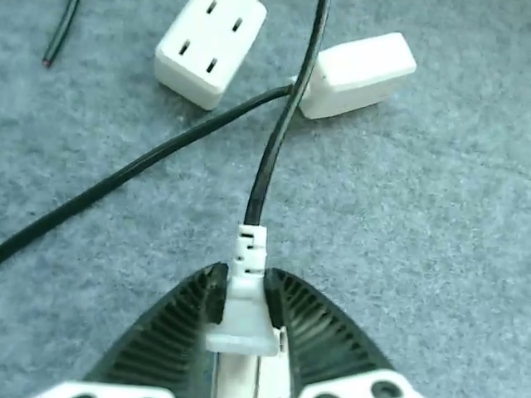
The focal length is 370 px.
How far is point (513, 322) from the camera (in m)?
0.186
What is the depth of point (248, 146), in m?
0.163
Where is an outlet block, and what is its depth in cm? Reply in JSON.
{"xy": [211, 50], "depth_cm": 14.4}
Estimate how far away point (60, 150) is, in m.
0.140
